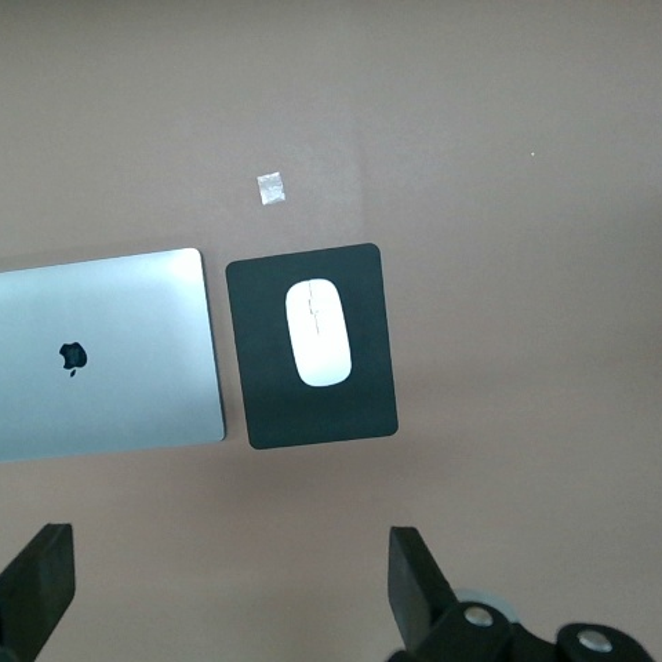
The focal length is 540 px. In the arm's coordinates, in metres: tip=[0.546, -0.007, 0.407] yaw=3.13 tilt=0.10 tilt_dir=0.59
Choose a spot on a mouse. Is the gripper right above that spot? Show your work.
Mouse: pixel (317, 333)
Where the gripper would land: (290, 337)
Error right in the picture ≈ 0.029 m
Error up in the picture ≈ 0.005 m
Picture right, in the arm's axes = (cos(yaw), sin(yaw)) = (cos(3.13), sin(3.13)) = (-1.000, 0.012)
Picture up, in the arm's axes = (-sin(yaw), cos(yaw)) = (-0.012, -1.000)
Move = error right × picture right + error up × picture up = 0.029 × (-1.000, 0.012) + 0.005 × (-0.012, -1.000) = (-0.029, -0.005) m
Target = tip + move = (0.546, -0.007) + (-0.029, -0.005) = (0.517, -0.012) m
Length of the move = √((-0.029)² + (-0.005)²) = 0.029 m
Lined up (within 0.02 m)? 0.029 ≥ 0.02, so no
